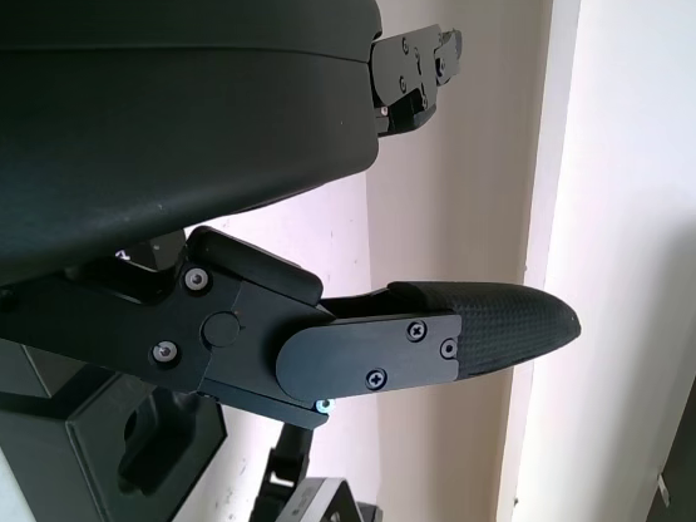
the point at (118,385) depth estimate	156 mm
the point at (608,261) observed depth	708 mm
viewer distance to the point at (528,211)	634 mm
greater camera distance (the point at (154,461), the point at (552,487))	the point at (552,487)
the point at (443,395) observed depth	825 mm
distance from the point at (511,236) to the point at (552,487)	518 mm
